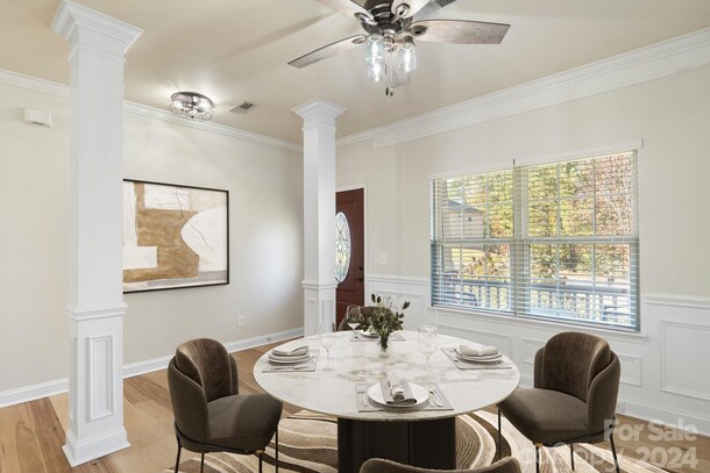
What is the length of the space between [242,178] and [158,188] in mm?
1055

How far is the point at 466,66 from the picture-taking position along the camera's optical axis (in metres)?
3.09

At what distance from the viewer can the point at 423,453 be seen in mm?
1749

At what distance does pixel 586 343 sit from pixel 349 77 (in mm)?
2640

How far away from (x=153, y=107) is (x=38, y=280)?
6.44ft

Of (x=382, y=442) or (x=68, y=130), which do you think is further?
(x=68, y=130)

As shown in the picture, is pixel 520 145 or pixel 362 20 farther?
pixel 520 145

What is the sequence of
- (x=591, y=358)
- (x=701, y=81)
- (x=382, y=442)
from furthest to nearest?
(x=701, y=81) → (x=591, y=358) → (x=382, y=442)

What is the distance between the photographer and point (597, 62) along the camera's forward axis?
10.0 feet

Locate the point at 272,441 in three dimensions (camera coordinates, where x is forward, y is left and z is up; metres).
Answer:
(2.57, 0.56, -1.40)

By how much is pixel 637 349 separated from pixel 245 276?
4051mm

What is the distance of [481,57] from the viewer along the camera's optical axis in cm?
294

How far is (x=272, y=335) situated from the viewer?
200 inches

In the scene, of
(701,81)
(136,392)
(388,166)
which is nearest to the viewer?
(701,81)

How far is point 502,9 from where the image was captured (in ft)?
7.66

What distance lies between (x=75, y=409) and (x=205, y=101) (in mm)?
2761

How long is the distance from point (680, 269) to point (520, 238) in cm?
116

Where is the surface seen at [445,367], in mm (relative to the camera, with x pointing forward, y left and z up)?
(1904, -452, -661)

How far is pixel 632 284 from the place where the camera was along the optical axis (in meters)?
3.00

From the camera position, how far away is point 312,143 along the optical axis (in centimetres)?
394

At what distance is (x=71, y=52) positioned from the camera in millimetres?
2447

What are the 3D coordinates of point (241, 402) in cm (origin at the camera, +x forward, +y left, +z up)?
(201, 60, -89)
